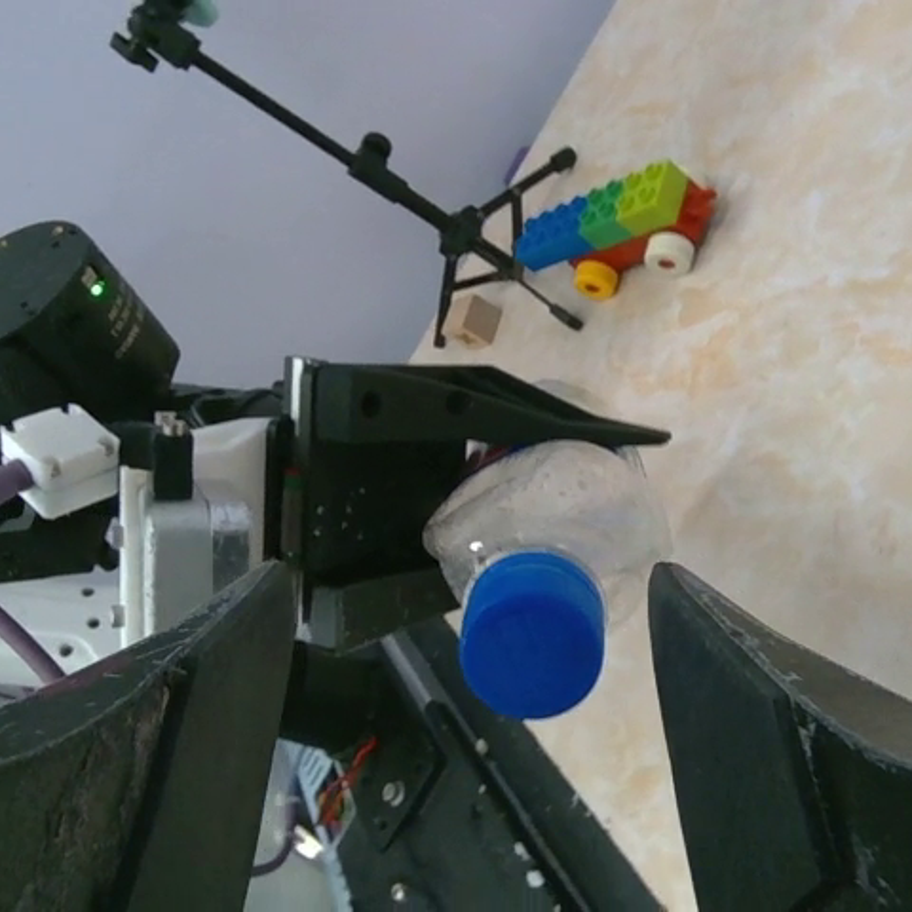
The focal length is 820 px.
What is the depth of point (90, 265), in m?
0.25
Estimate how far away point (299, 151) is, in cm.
70.6
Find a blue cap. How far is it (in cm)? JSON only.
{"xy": [536, 607], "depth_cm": 16.4}
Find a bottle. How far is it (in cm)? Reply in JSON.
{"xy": [546, 531], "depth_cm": 23.2}
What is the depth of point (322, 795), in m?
0.56
